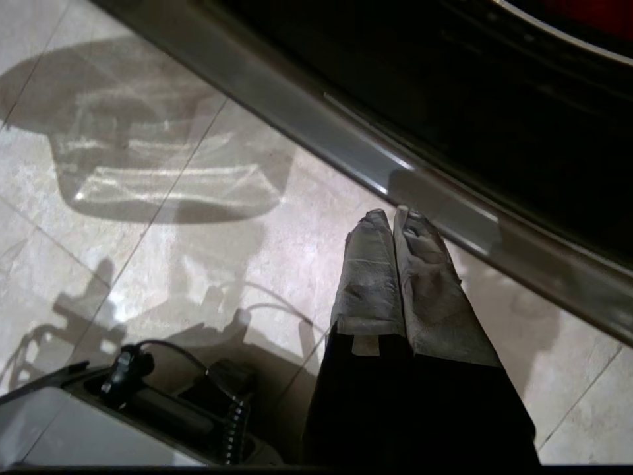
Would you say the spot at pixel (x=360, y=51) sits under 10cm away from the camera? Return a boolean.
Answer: False
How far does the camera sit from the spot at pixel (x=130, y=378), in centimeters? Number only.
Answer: 48.9
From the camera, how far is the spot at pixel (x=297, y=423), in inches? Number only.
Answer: 26.4
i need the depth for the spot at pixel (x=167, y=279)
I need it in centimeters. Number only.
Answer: 73.2
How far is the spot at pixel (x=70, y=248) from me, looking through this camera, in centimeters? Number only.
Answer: 78.5
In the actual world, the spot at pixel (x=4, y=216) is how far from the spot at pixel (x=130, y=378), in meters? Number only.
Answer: 0.530
